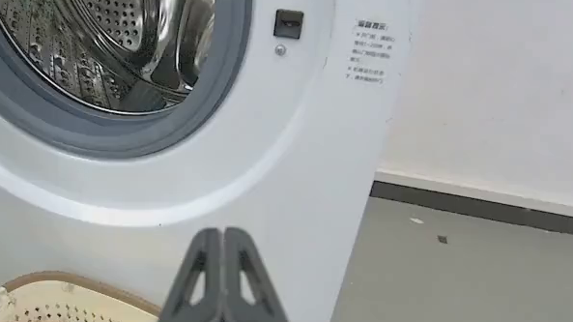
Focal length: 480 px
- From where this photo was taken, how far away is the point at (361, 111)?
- 41.3 centimetres.
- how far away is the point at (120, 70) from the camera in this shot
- 83.4 centimetres.
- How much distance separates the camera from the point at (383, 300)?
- 80.8 centimetres.
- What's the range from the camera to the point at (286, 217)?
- 47.9 centimetres.
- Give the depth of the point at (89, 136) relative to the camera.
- 49.2 centimetres.
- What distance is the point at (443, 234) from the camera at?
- 98.4 centimetres.
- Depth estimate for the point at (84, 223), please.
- 52.9 centimetres.
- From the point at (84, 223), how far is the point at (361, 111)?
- 34.0 centimetres.
